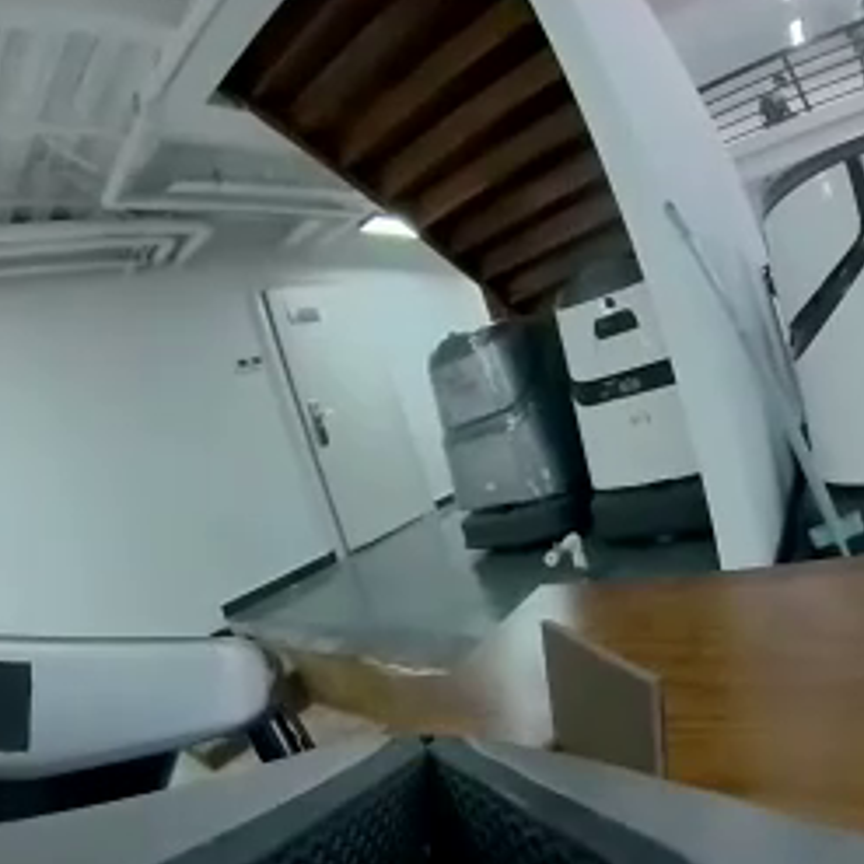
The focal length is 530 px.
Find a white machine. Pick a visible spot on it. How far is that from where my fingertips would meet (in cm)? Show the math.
Where the fingertips would meet: pixel (399, 713), depth ≈ 10.7 cm
White machine: pixel (627, 404), depth ≈ 182.2 cm
Forward = object depth − fingertip depth = 182.2 − 10.7 = 171.5 cm
Right of the fingertips ≈ 70.6 cm
Down from the fingertips ≈ -27.3 cm
Total distance = √(forward² + right² + down²) = √(171.5² + 70.6² + (-27.3)²) = 187.5 cm
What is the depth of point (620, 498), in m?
1.931
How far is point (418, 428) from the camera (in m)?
4.253
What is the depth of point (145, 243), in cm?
265.4
